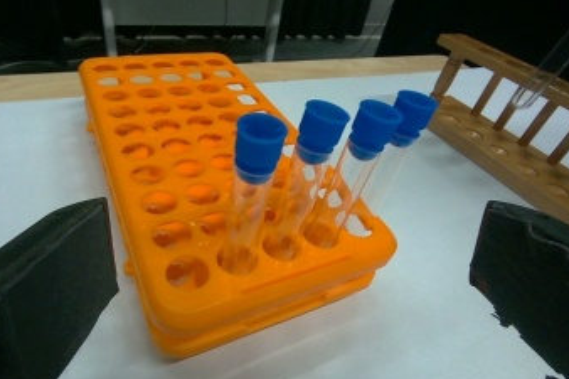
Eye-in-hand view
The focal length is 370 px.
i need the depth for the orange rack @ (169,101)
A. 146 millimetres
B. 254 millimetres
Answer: B
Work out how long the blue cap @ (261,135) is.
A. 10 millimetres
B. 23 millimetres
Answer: B
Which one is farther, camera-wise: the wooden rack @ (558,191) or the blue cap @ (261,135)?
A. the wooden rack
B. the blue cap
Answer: A
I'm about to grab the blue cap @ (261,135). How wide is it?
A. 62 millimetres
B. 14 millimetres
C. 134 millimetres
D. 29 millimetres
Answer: B
